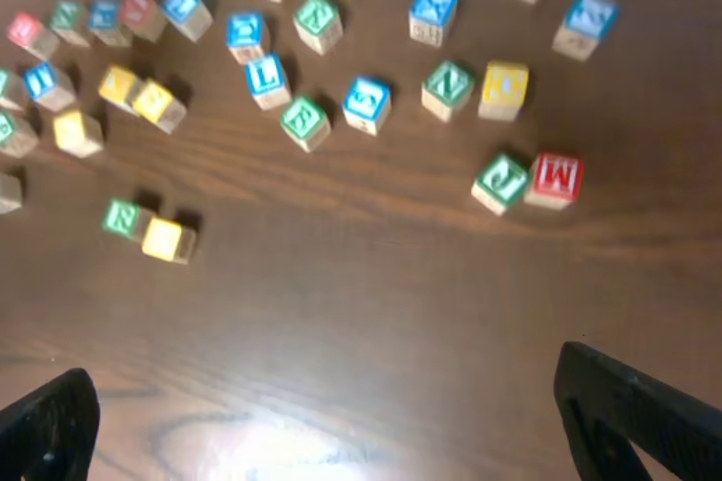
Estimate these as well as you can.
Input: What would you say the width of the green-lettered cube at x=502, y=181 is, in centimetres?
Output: 3.8 centimeters
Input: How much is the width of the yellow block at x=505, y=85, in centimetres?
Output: 3.0 centimeters
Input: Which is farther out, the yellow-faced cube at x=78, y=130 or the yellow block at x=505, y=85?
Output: The yellow-faced cube
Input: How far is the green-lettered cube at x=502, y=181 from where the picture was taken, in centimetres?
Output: 33.5 centimeters
